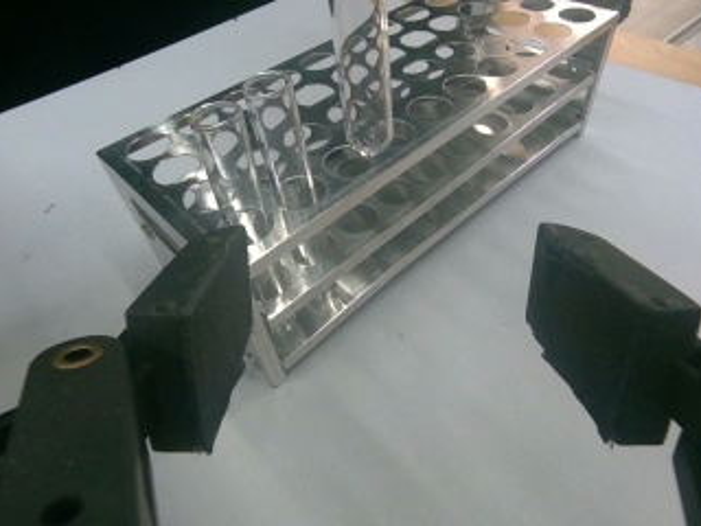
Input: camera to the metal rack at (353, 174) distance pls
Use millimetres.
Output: Maybe 173 mm.
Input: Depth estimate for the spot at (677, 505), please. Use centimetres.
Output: That's 15.8 cm.
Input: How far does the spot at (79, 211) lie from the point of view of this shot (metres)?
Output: Approximately 0.290 m.
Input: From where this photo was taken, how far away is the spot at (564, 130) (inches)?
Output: Somewhere near 11.0 in.
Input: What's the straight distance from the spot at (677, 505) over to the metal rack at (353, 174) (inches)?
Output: ~6.2 in
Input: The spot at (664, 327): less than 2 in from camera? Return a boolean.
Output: false
